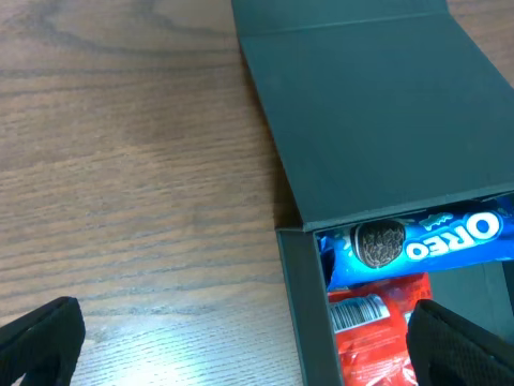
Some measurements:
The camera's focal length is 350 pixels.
If this image were a map with north pointing down, which of the lid located at (407,130) or the blue packet located at (469,234) would lie further north?
the blue packet
Would tapping the lid located at (407,130) from the right move it closer to the middle of the image?
yes
